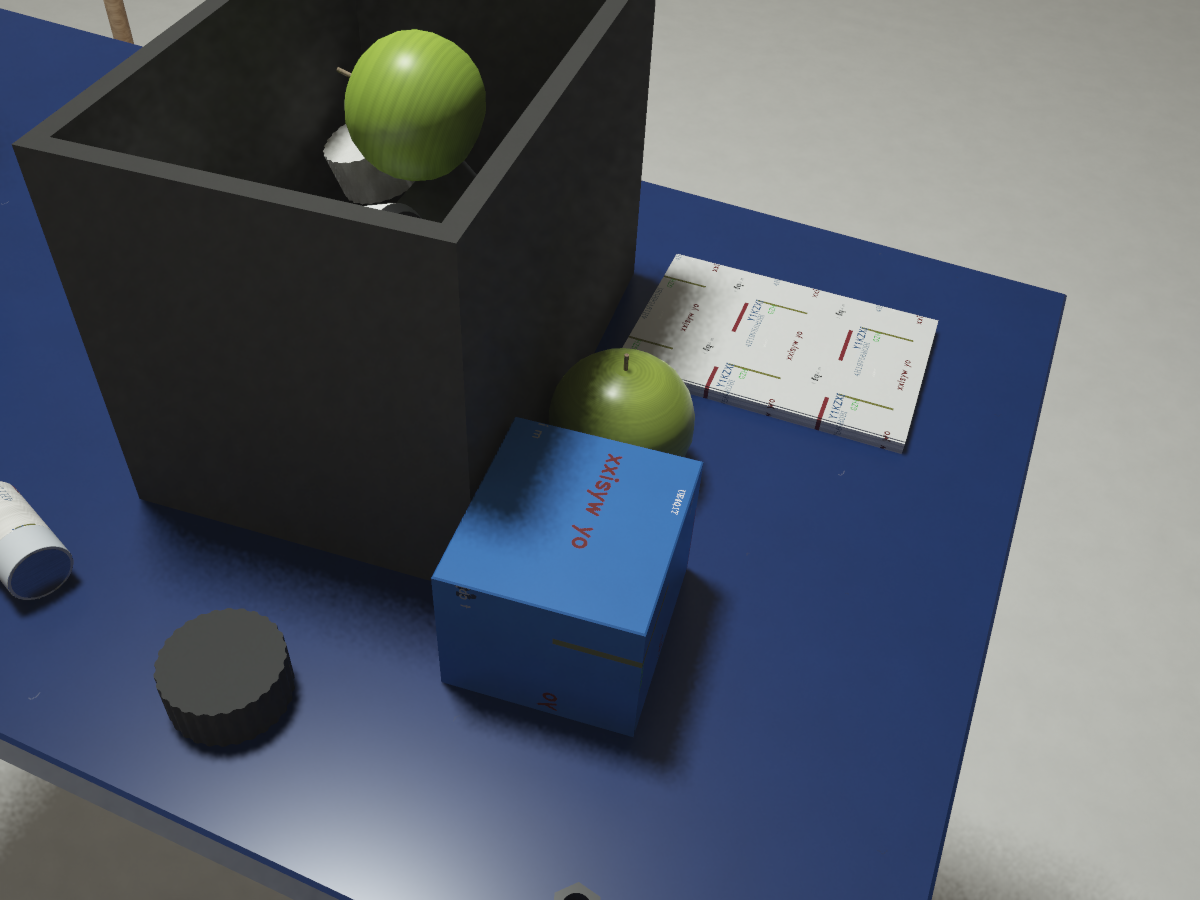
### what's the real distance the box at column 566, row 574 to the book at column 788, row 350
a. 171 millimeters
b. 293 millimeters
b. 293 millimeters

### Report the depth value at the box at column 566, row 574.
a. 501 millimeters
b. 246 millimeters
a. 501 millimeters

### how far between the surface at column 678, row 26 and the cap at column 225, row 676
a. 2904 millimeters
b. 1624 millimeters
a. 2904 millimeters

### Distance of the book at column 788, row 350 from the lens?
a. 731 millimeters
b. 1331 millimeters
a. 731 millimeters

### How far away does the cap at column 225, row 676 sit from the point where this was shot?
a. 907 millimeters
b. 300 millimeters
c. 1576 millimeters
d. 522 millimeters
d. 522 millimeters

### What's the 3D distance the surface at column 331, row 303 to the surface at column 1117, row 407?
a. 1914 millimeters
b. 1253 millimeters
a. 1914 millimeters

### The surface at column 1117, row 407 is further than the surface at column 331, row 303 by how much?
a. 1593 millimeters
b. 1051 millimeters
a. 1593 millimeters

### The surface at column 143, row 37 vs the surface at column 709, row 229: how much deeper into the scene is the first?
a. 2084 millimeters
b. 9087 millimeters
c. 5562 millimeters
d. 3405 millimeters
a. 2084 millimeters

